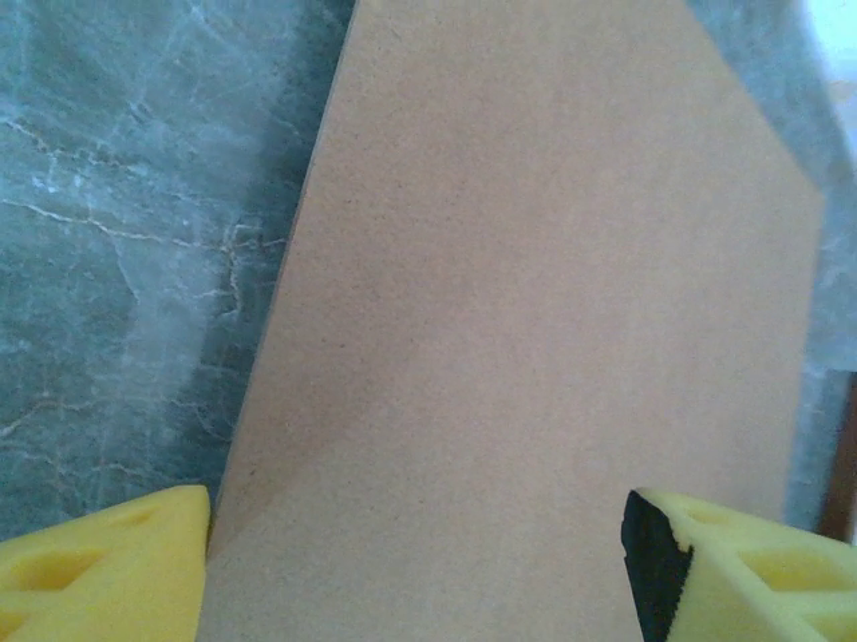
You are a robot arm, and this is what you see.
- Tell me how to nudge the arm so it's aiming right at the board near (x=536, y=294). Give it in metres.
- It needs 0.033 metres to the right and 0.008 metres up.
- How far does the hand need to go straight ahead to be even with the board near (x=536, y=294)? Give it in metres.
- Estimated 0.082 metres.
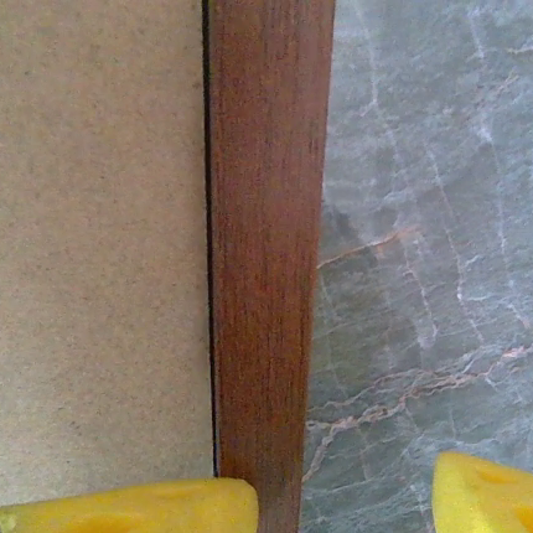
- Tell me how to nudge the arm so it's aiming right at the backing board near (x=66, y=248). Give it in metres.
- It needs 0.036 metres to the left and 0.048 metres up.
